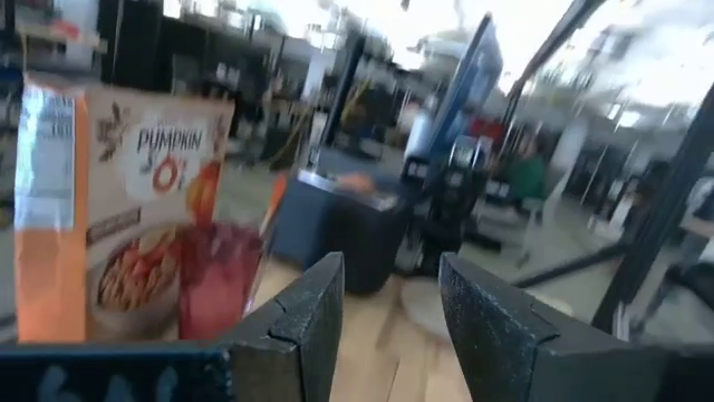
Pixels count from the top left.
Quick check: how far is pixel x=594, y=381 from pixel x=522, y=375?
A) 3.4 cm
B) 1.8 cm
B
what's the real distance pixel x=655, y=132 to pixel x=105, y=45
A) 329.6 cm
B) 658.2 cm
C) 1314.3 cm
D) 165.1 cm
B
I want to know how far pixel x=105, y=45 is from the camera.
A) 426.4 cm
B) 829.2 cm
A
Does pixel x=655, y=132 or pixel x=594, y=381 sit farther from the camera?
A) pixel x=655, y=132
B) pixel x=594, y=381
A
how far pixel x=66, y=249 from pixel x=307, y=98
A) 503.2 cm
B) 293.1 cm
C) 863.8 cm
A
